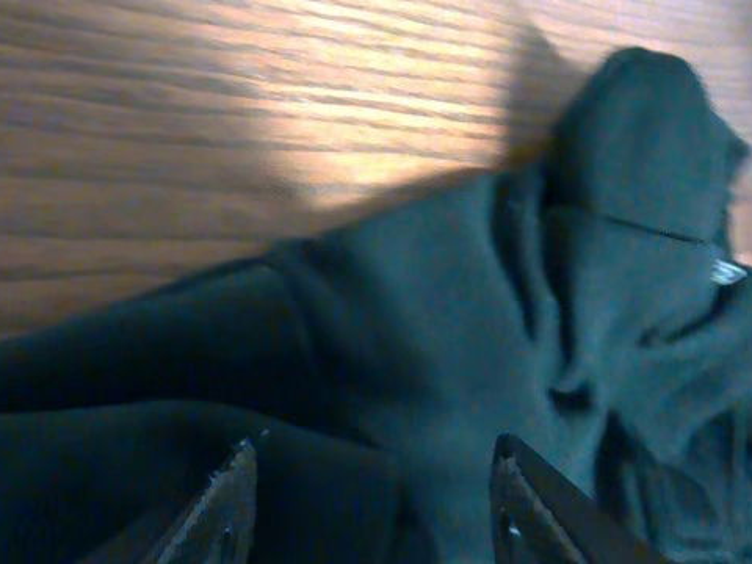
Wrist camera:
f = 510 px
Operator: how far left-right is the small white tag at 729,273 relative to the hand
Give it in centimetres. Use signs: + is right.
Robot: 13
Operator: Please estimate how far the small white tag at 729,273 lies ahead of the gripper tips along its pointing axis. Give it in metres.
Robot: 0.09
